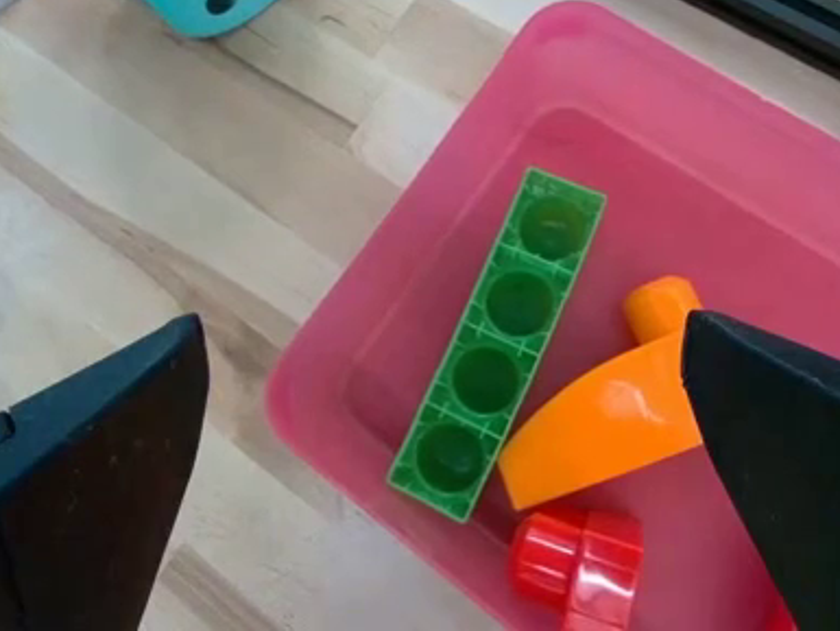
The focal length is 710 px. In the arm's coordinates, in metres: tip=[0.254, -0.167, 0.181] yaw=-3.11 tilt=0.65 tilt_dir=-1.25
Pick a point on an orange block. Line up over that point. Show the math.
Orange block: at (607, 424)
Spot straight below the gripper: (512, 394)
Offset right in the picture ≈ 0.032 m
Offset up in the picture ≈ -0.011 m
Picture right, in the arm's axes = (cos(yaw), sin(yaw)) = (cos(-3.11), sin(-3.11)) = (-1.000, -0.032)
Picture up, in the arm's axes = (-sin(yaw), cos(yaw)) = (0.032, -1.000)
Move = offset right × picture right + offset up × picture up = 0.032 × (-1.000, -0.032) + (-0.011) × (0.032, -1.000) = (-0.032, 0.010) m
New position = tip + move = (0.254, -0.167) + (-0.032, 0.010) = (0.222, -0.157) m
Length of the move = √((-0.032)² + 0.010²) = 0.034 m
Lined up before the move (within 0.02 m)? 0.034 ≥ 0.02, so no
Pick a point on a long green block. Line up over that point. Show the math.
Long green block: at (498, 337)
Spot straight below the gripper: (512, 394)
Offset right in the picture ≈ -0.004 m
Offset up in the picture ≈ 0.020 m
Picture right, in the arm's axes = (cos(yaw), sin(yaw)) = (cos(-3.11), sin(-3.11)) = (-1.000, -0.032)
Picture up, in the arm's axes = (-sin(yaw), cos(yaw)) = (0.032, -1.000)
Move = offset right × picture right + offset up × picture up = -0.004 × (-1.000, -0.032) + 0.020 × (0.032, -1.000) = (0.005, -0.020) m
New position = tip + move = (0.254, -0.167) + (0.005, -0.020) = (0.259, -0.187) m
Length of the move = √(0.005² + (-0.020)²) = 0.021 m
Lined up before the move (within 0.02 m)? 0.021 ≥ 0.02, so no
